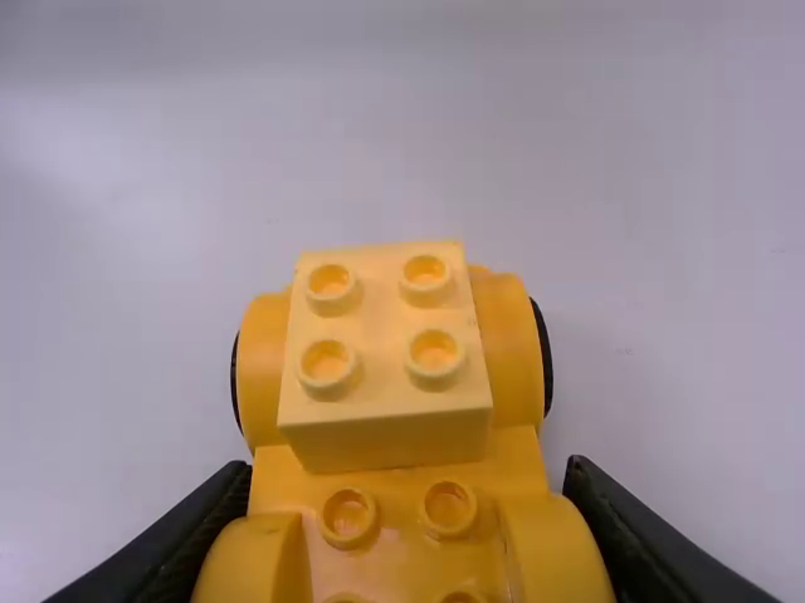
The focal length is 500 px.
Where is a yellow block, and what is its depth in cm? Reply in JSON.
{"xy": [386, 380], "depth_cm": 7.3}
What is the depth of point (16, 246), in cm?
16.4
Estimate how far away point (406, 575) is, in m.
0.072
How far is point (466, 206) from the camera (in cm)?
15.6
